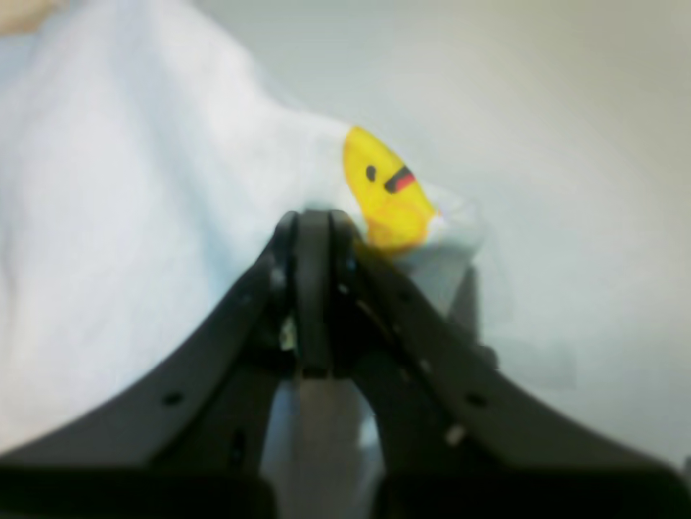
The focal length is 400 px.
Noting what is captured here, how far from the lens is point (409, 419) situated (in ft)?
0.227

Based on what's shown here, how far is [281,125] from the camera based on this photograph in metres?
0.143

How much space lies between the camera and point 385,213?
0.387ft

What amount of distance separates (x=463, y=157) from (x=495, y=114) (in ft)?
0.054

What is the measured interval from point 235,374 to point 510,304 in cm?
9.3

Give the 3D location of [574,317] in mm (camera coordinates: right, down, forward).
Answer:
(70, 18, 120)

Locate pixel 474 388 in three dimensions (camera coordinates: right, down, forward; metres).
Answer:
(0.020, 0.020, 0.060)

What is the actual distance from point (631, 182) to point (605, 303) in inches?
1.44

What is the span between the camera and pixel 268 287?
0.086 m

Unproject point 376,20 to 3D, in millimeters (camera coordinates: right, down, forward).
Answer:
(11, -86, 141)

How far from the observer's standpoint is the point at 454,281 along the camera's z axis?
0.130 m

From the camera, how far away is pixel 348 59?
0.475 ft

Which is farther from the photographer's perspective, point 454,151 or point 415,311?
point 454,151

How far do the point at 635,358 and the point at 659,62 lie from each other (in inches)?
3.40

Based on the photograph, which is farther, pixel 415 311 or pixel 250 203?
pixel 250 203

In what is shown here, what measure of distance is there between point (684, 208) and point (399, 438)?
105mm

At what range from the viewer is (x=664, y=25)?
0.112 metres

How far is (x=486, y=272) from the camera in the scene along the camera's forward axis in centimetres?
12.9

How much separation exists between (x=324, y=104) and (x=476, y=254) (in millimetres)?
78

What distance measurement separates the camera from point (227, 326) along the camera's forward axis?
0.247 ft

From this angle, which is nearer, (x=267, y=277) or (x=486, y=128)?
(x=267, y=277)
